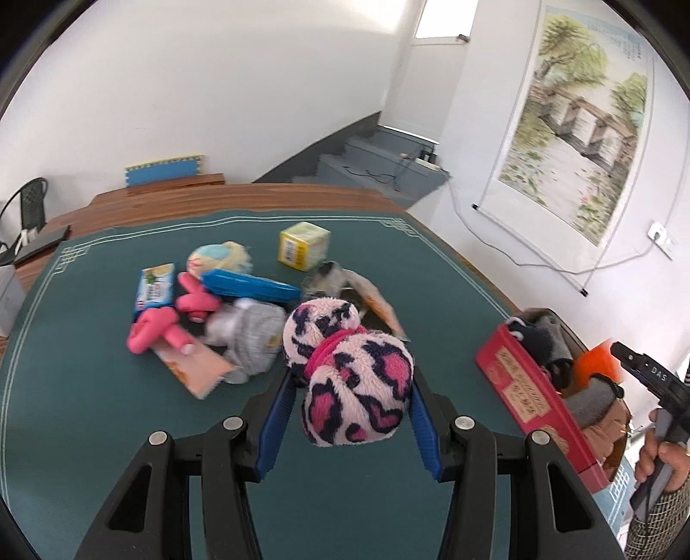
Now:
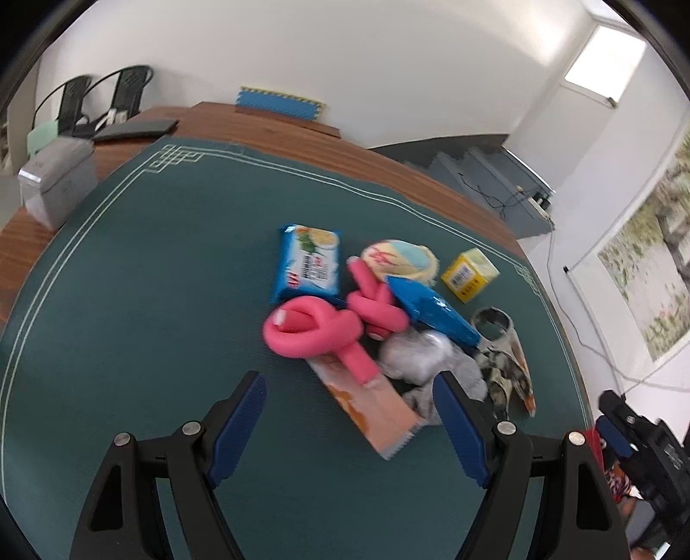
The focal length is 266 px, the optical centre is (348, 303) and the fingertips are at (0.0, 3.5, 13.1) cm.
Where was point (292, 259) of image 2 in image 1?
[140, 292]
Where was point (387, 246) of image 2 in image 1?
[195, 254]
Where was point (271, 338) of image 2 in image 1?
[129, 344]
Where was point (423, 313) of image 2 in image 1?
[221, 289]
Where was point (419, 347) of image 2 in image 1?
[228, 315]
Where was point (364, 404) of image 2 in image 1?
[187, 366]
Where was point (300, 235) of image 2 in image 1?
[146, 275]
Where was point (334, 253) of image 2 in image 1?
[170, 277]
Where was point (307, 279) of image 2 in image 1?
[150, 300]
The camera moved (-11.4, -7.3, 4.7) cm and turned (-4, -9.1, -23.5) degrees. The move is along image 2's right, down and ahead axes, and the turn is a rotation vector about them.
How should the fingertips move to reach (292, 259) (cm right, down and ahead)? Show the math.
Match in image 1: (140, 292)
Lens distortion: too large to triangulate
Estimated depth ≈ 19.8 cm
Right of the camera = (x − centre x) × depth ÷ focal length = (292 − 348) × 19.8 ÷ 266 = -4.2 cm
Down from the camera = (y − centre y) × depth ÷ focal length = (259 − 303) × 19.8 ÷ 266 = -3.3 cm
From the fingertips = (right, down, depth) − fingertips = (-4.2, -3.3, 19.8) − (0.0, 3.5, 13.1) = (-4.2, -6.8, 6.7) cm
Would closing now pinch that exact spot? no
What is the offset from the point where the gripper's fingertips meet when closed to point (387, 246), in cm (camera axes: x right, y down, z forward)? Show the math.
Match in image 1: (195, 254)
Lens distortion: too large to triangulate
Estimated depth ≈ 20.5 cm
Right of the camera = (x − centre x) × depth ÷ focal length = (387 − 348) × 20.5 ÷ 266 = 3.0 cm
Down from the camera = (y − centre y) × depth ÷ focal length = (246 − 303) × 20.5 ÷ 266 = -4.4 cm
From the fingertips = (right, down, depth) − fingertips = (3.0, -4.4, 20.5) − (0.0, 3.5, 13.1) = (3.0, -7.9, 7.4) cm
Would closing now pinch that exact spot? no
